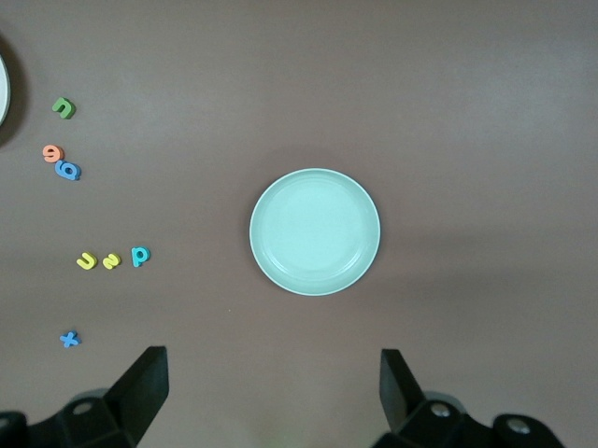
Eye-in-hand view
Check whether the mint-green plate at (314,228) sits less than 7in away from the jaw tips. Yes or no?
No.
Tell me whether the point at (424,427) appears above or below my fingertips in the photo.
Below.
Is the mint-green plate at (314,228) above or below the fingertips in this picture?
Above.
